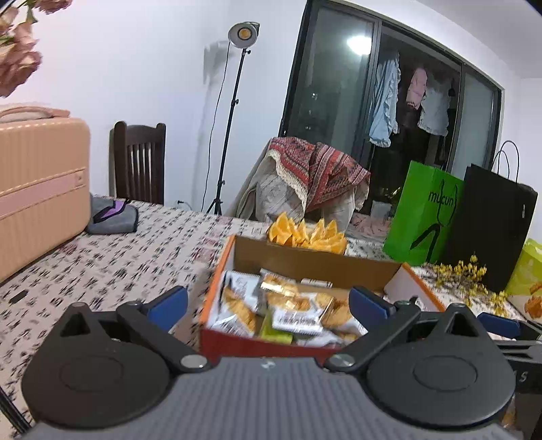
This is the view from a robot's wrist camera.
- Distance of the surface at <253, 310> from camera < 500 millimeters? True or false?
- true
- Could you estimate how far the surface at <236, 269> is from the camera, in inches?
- 17.1 inches
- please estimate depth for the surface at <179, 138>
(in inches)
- 53.2 inches
